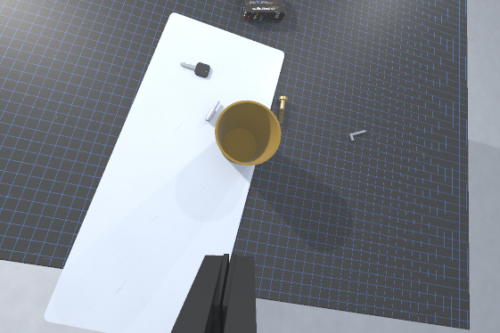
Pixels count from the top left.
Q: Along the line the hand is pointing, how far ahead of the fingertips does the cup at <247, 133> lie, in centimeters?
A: 35.2 cm
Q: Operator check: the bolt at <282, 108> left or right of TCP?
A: Right
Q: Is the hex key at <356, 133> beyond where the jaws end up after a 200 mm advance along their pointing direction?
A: Yes
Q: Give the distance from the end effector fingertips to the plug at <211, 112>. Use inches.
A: 14.0 in
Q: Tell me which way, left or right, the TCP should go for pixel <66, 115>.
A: Left
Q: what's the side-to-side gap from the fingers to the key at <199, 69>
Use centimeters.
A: Left 9.3 cm
